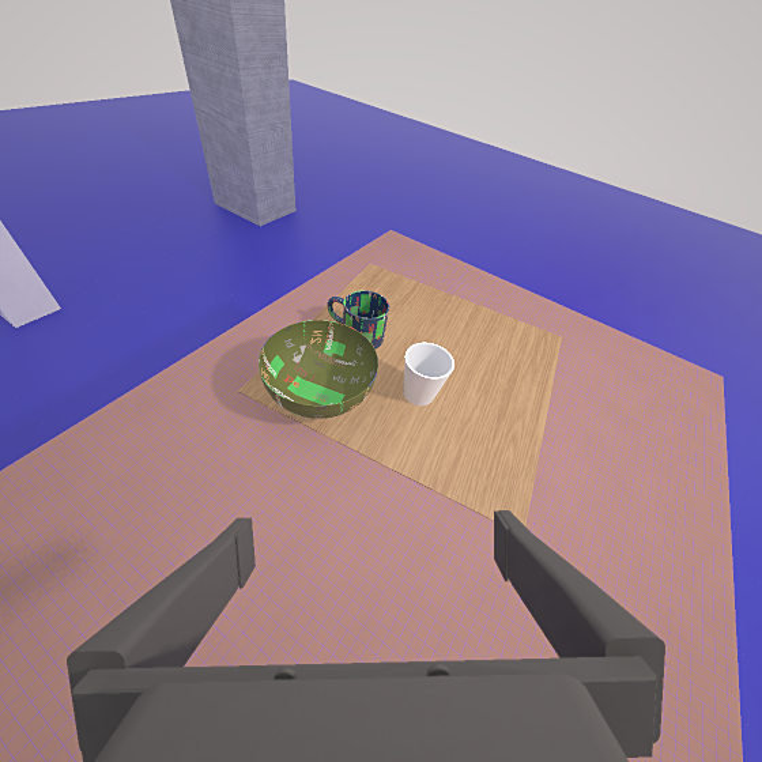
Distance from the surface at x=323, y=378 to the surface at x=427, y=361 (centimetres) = 16.8
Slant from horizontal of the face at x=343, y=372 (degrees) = 33
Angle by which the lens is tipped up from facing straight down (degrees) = 41
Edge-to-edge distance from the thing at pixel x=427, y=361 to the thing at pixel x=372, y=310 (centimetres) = 8.0
